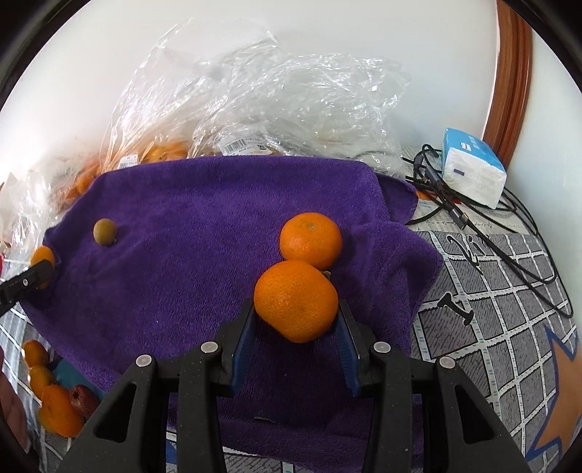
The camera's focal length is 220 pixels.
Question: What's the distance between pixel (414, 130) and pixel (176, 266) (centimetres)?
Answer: approx 39.4 cm

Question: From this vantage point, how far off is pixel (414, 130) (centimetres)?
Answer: Pixel (414, 130) sits about 30.6 cm away.

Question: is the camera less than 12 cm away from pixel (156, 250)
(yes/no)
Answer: No.

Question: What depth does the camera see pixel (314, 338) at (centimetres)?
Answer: 9.8 cm from the camera.

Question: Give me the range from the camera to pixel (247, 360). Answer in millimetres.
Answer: It's 81 mm away.

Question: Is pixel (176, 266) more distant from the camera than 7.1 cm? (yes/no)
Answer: Yes.

